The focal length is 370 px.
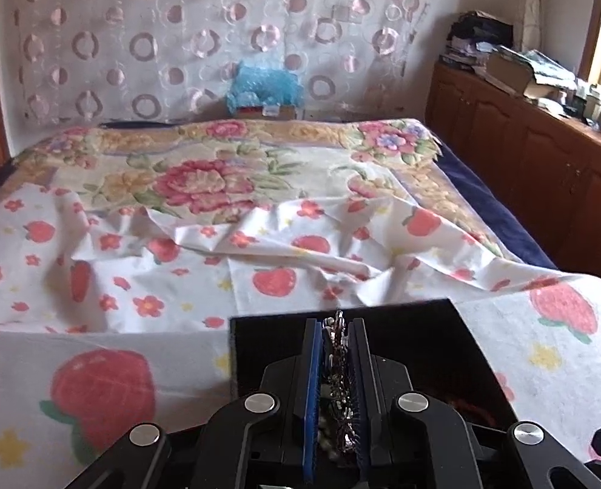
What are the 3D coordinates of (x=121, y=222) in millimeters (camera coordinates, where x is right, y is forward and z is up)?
(-411, 785, 48)

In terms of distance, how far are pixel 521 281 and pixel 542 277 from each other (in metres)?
0.04

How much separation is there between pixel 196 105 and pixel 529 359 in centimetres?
192.3

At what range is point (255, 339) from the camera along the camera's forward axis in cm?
19.0

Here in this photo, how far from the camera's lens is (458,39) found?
1.74 m

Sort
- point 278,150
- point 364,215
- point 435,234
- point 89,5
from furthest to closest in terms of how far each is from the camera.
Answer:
point 89,5 → point 278,150 → point 364,215 → point 435,234

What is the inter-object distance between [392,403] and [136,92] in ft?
6.59

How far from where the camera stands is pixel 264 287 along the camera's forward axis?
65.4cm

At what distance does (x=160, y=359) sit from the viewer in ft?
0.74

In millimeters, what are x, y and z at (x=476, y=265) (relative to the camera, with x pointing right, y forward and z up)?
(313, 615, -38)

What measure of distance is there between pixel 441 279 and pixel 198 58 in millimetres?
1654

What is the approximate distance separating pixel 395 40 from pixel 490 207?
1.27 m

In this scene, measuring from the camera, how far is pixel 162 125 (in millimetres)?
1232

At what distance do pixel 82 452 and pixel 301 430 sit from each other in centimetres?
17.4

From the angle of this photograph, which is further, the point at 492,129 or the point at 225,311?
the point at 492,129

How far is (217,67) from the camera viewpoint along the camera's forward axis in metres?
1.73

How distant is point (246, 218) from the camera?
800mm

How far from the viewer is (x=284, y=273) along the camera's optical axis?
68.3cm

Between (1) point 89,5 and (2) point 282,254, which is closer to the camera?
(2) point 282,254

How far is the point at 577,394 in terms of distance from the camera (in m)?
0.21

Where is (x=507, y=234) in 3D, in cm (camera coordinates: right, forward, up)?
(54.6, 87.9, 2.4)

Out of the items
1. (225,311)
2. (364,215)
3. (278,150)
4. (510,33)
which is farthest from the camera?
(510,33)

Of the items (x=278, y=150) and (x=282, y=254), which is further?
(x=278, y=150)
